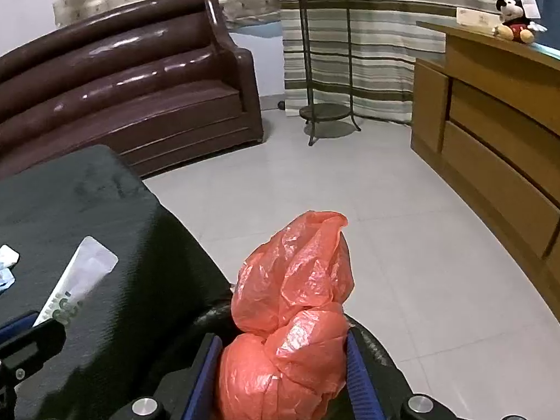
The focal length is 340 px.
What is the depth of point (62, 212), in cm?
36.4
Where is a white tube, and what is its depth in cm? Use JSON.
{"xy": [91, 262], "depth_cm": 15.8}
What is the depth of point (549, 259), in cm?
75.1
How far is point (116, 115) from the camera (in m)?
1.531
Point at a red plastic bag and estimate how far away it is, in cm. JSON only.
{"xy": [281, 373], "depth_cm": 10.1}
